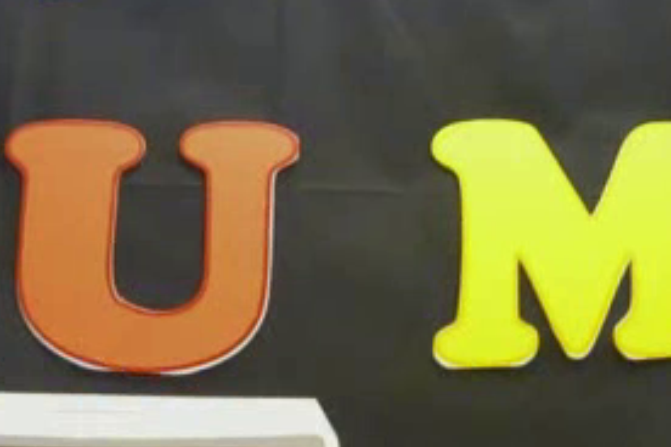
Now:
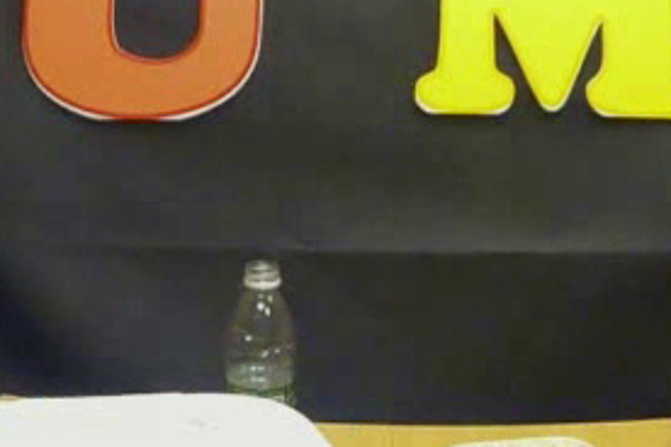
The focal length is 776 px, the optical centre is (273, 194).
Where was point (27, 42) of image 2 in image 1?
[22, 285]
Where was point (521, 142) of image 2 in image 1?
[545, 392]
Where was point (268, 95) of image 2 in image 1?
[277, 351]
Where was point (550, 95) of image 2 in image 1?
[576, 342]
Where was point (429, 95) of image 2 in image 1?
[448, 350]
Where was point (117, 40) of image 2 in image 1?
[117, 288]
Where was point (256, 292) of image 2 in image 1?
out of view
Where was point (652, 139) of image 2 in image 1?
out of view
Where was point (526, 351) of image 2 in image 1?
out of view
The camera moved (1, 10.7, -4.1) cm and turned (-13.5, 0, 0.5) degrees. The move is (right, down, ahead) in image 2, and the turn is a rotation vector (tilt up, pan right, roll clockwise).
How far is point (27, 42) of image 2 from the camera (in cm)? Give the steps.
Same point in image 1: (22, 285)
Lens distortion: too large to triangulate
Depth ≈ 79.9 cm
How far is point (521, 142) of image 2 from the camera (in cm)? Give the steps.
Same point in image 1: (545, 392)
Lens distortion: too large to triangulate
Depth ≈ 78.7 cm
